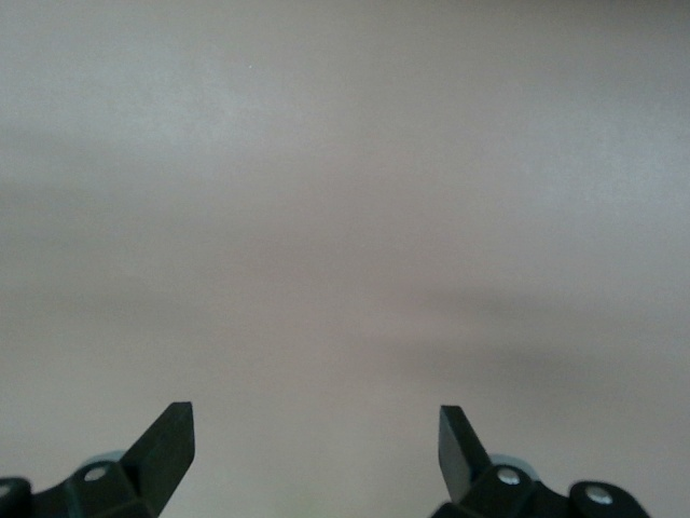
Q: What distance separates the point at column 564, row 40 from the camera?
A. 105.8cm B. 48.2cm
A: B
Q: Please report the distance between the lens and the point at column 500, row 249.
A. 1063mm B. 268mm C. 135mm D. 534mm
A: D
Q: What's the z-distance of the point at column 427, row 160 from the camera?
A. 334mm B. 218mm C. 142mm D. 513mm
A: D
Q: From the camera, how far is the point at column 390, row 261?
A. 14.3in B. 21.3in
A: B
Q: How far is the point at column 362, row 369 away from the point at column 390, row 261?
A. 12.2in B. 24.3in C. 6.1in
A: C
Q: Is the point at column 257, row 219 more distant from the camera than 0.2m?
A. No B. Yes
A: B
